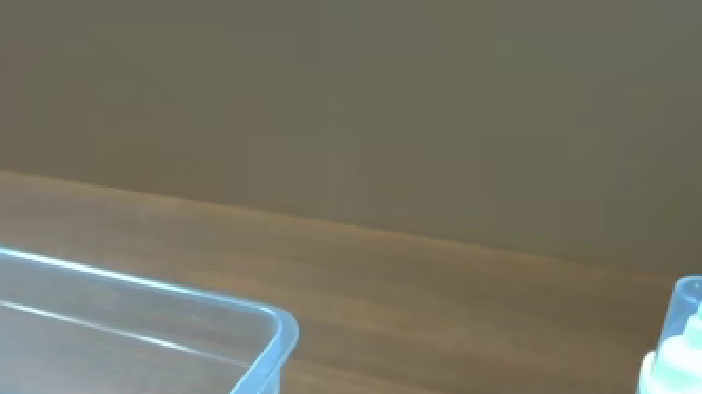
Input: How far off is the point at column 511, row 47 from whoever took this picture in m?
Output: The point at column 511, row 47 is at a depth of 0.570 meters.
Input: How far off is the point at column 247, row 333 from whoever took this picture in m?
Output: The point at column 247, row 333 is at a depth of 0.306 meters.
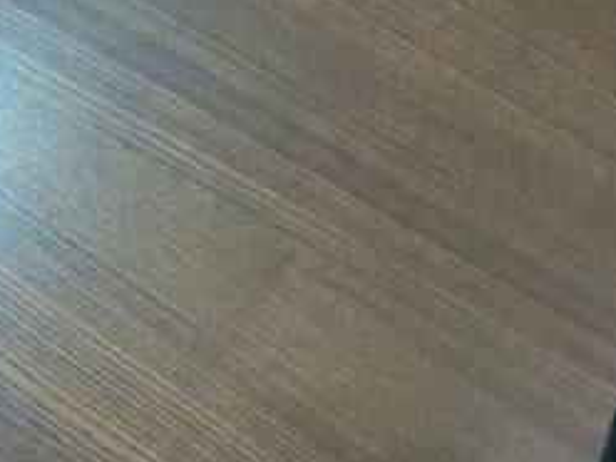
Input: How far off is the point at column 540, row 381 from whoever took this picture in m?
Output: The point at column 540, row 381 is at a depth of 0.324 meters.
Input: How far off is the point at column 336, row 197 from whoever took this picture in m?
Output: The point at column 336, row 197 is at a depth of 0.319 meters.
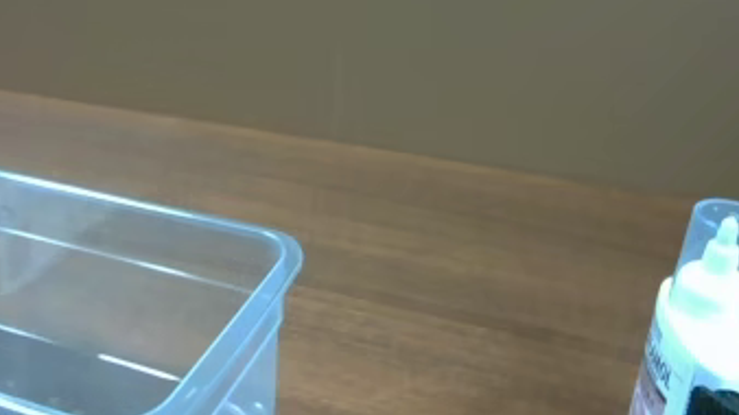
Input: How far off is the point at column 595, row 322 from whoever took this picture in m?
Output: The point at column 595, row 322 is at a depth of 0.441 meters.
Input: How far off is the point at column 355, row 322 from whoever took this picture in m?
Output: The point at column 355, row 322 is at a depth of 0.428 meters.
